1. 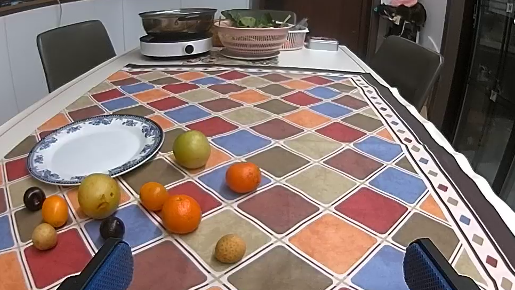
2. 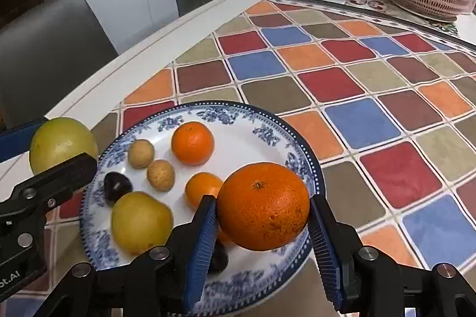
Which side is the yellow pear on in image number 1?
left
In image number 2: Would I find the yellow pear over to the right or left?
left
